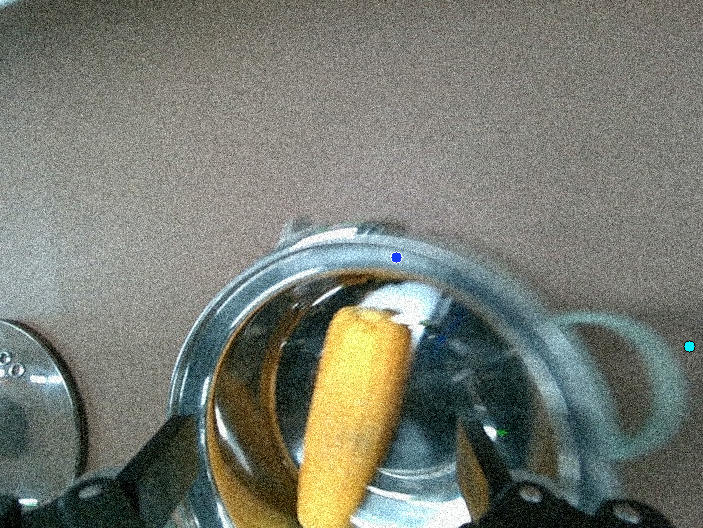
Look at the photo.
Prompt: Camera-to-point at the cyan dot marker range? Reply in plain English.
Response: Roughly 30.1cm from the viewpoint.

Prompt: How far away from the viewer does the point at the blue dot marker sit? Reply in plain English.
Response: Maybe 24.2cm.

